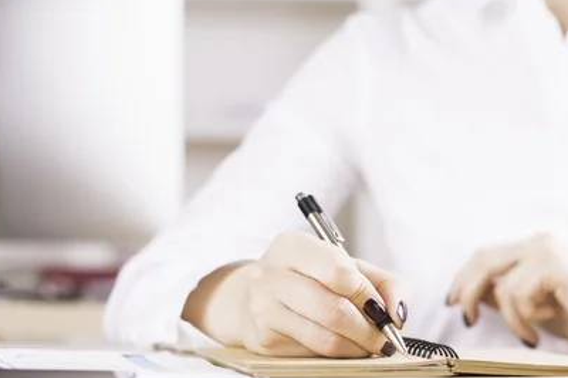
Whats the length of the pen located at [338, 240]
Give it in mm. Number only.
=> 128
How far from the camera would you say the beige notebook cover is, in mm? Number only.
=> 916
